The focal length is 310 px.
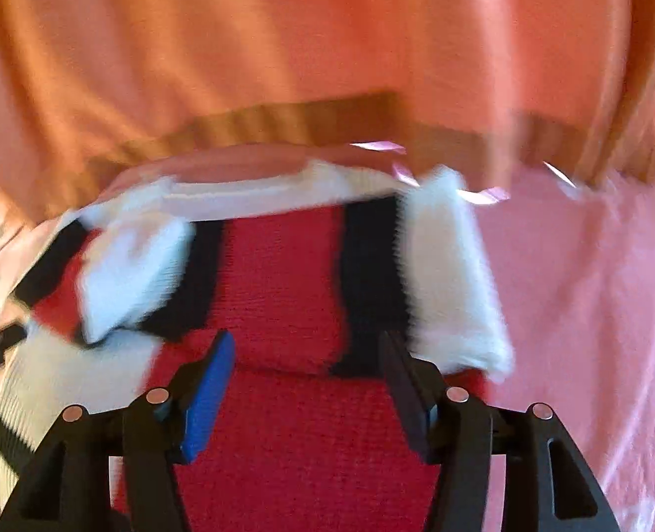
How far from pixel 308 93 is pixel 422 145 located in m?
0.139

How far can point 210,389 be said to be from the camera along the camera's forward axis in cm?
8.7

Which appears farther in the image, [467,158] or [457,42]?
[467,158]

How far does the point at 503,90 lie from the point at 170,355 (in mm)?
354

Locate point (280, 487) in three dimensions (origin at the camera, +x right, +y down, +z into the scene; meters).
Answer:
(-0.024, 0.125, 0.138)

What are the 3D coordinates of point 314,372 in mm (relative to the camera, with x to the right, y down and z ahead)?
(-8, 67, 185)

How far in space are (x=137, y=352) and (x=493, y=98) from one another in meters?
0.366

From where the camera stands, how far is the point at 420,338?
0.186 meters

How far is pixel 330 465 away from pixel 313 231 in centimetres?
18.3

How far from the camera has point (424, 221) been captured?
0.812 ft

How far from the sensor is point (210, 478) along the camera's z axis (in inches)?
5.62

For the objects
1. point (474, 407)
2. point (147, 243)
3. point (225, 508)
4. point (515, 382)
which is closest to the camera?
point (474, 407)

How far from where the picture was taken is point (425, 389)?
8.1 centimetres

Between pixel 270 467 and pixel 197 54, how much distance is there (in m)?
0.378

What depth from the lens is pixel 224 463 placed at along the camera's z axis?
0.149 metres

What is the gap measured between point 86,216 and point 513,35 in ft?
1.834

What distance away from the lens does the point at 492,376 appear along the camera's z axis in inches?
6.36

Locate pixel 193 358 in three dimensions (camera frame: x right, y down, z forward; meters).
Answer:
(-0.096, 0.067, 0.199)

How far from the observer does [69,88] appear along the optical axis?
23.6 centimetres

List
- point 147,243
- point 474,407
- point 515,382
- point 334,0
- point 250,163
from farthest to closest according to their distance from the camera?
1. point 250,163
2. point 147,243
3. point 334,0
4. point 515,382
5. point 474,407

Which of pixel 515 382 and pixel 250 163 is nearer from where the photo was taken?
pixel 515 382

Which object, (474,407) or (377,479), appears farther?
(377,479)

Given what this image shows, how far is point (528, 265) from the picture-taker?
23.1 centimetres
